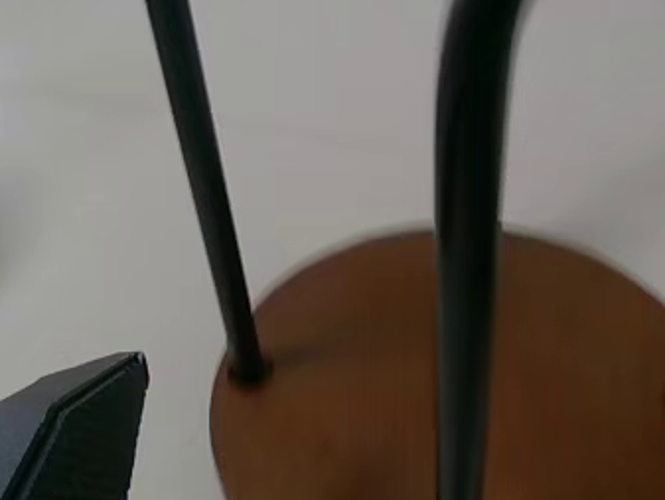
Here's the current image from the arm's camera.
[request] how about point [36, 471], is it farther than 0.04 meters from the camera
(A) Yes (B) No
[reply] (A)
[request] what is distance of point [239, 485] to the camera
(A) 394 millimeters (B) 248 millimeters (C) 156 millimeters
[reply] (C)
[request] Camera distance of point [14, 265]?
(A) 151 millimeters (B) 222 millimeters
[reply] (B)
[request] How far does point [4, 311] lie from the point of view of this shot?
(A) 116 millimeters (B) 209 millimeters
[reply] (B)
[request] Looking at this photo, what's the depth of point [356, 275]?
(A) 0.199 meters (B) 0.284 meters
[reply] (A)
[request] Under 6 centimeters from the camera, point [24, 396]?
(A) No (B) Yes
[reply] (A)
